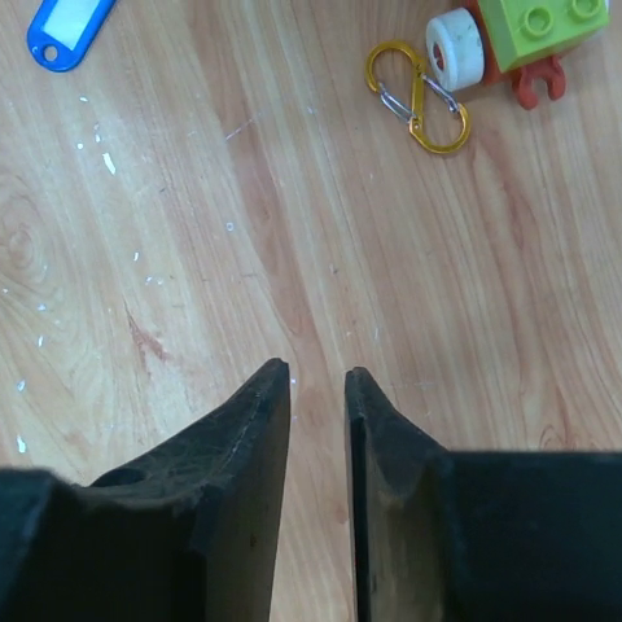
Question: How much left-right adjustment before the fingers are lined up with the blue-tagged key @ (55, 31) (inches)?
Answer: left: 4.1 in

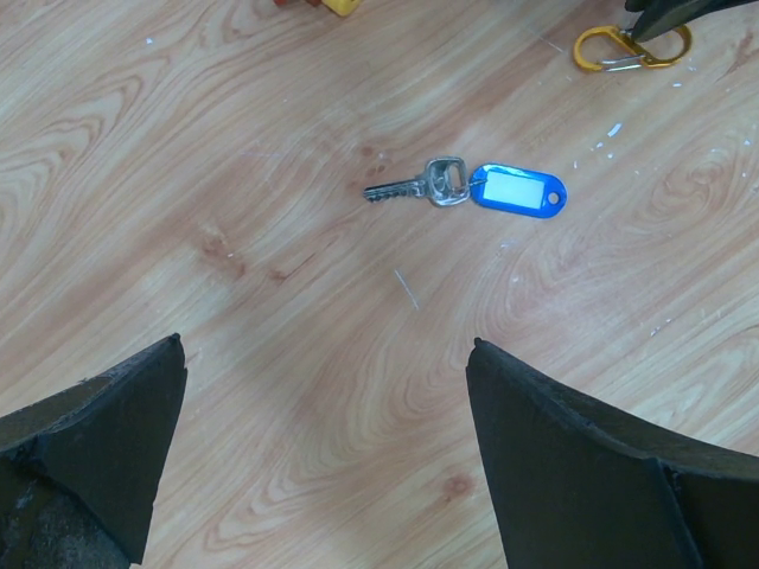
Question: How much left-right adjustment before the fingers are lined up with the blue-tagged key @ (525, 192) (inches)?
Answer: right: 3.9 in

